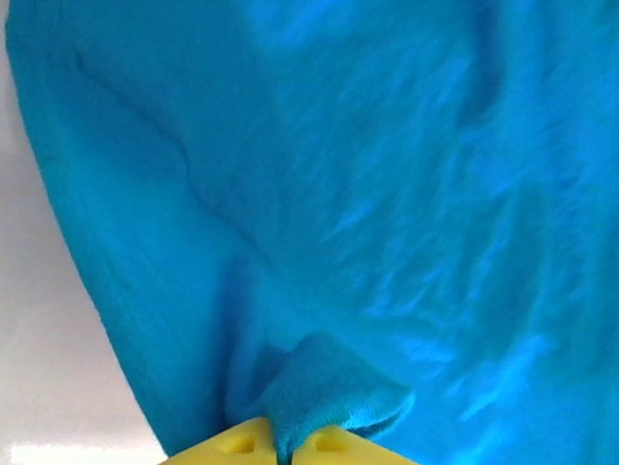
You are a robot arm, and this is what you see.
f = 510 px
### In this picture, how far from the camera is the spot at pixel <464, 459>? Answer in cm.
33.9 centimeters.

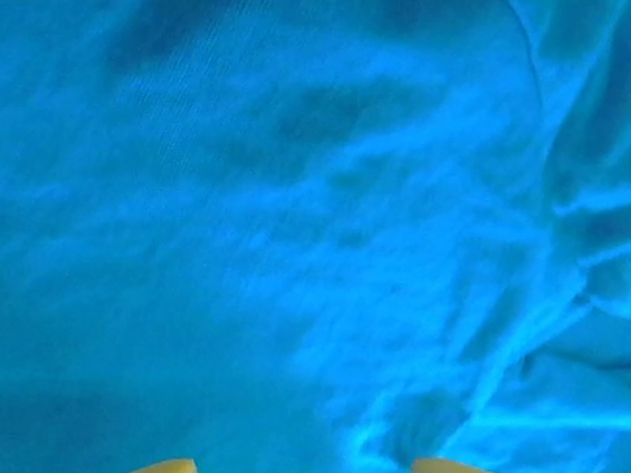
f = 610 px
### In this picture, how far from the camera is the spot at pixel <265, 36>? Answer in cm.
12.1 centimeters.

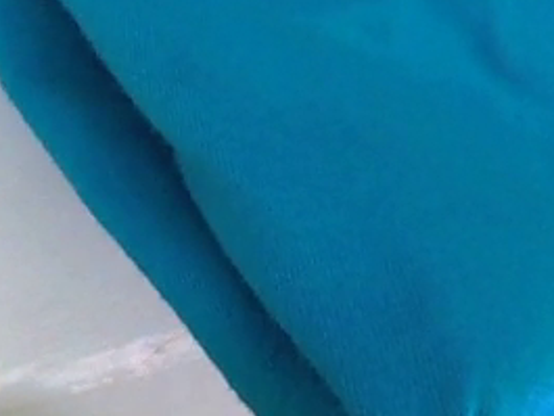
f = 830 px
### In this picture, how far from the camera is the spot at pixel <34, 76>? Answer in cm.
19.8 centimeters.

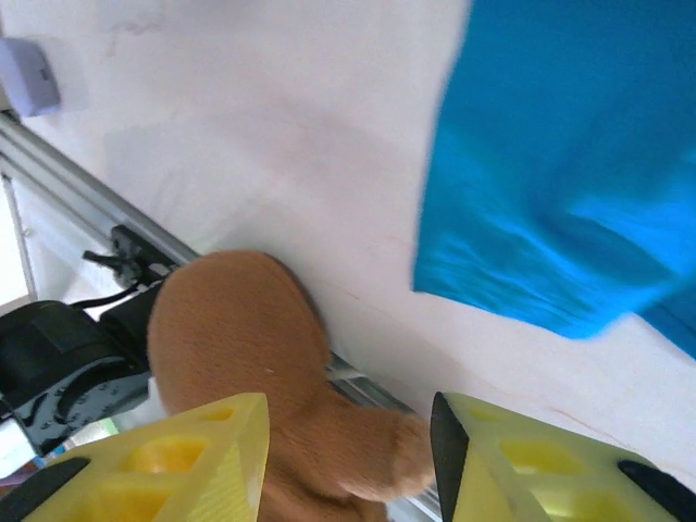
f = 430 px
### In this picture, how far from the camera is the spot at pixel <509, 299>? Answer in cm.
19.9 centimeters.

